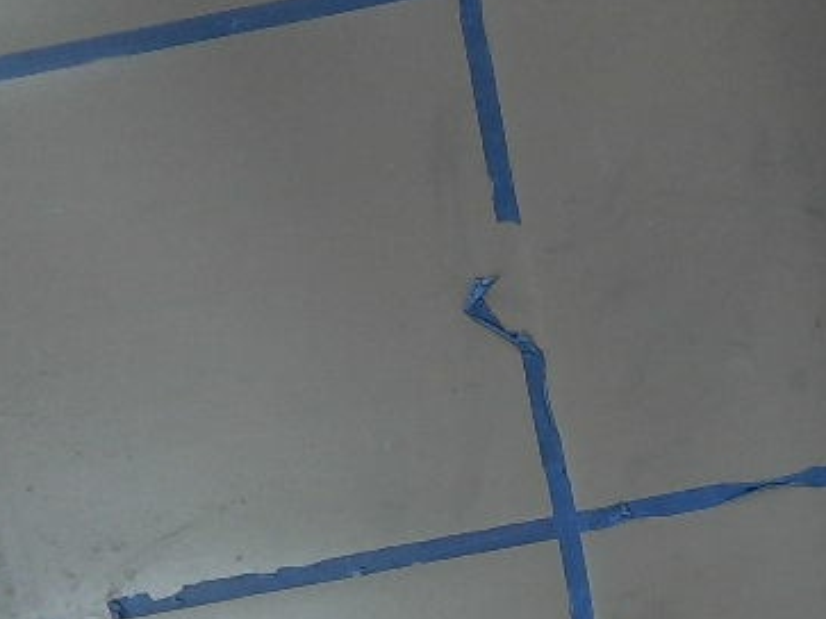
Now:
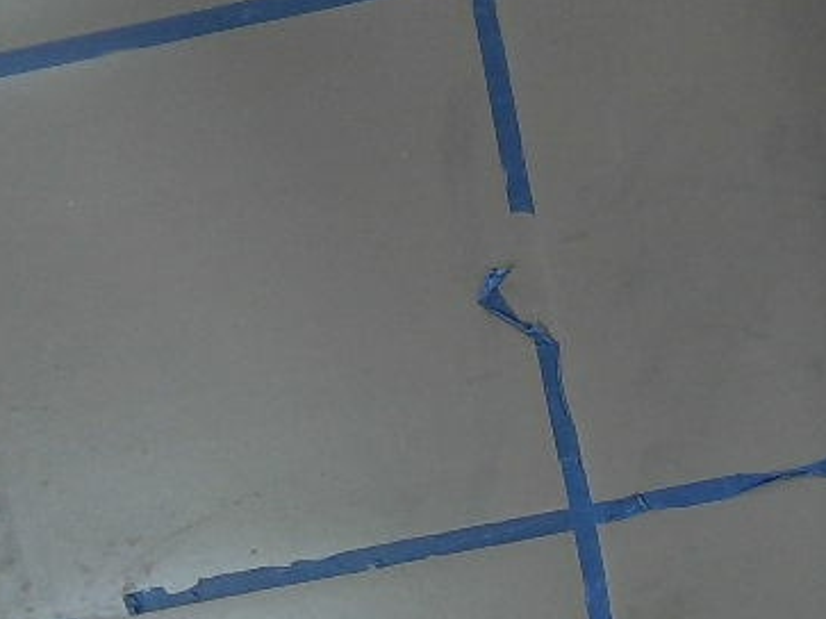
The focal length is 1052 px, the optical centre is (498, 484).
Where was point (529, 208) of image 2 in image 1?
[515, 218]
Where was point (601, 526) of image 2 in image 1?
[585, 535]
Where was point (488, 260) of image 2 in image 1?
[473, 270]
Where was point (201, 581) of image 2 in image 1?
[185, 587]
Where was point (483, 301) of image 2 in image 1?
[469, 310]
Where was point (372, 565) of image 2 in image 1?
[357, 572]
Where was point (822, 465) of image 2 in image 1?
[804, 475]
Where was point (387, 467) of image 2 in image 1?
[373, 474]
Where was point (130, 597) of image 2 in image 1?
[114, 603]
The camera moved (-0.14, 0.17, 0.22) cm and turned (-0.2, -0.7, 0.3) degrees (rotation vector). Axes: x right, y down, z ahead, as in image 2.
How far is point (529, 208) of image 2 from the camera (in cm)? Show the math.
Same point in image 1: (515, 218)
Lens distortion: small
With the camera's turn undone = (515, 218) rotated by (0.2, 0.7, -0.3) degrees = (526, 214)
Parallax in y = 214 - 208 = 6 px, too small to triangulate
Depth ~ 45.2 cm
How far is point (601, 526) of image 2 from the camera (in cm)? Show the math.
Same point in image 1: (585, 535)
Lens distortion: small
With the camera's turn undone = (585, 535) rotated by (0.2, 0.7, -0.3) degrees = (598, 531)
Parallax in y = 531 - 526 = 5 px, too small to triangulate
Depth ~ 47.0 cm
